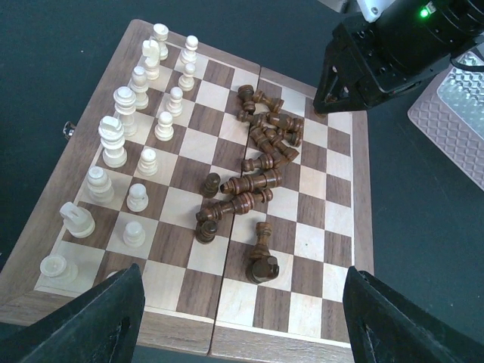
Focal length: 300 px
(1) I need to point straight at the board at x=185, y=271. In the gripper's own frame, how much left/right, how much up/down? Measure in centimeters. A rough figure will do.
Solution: left by 5, down by 8
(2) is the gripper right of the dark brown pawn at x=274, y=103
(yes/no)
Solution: no
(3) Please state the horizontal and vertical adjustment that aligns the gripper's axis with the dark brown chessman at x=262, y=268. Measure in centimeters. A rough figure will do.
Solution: right by 1, down by 8
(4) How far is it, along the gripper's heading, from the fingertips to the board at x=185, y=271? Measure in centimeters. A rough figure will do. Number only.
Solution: 10
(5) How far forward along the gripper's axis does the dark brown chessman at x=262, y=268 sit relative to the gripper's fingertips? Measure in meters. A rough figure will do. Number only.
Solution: 0.09
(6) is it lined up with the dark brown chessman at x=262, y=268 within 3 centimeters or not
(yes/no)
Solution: no
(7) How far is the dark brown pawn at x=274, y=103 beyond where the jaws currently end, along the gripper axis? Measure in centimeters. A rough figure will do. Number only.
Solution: 23
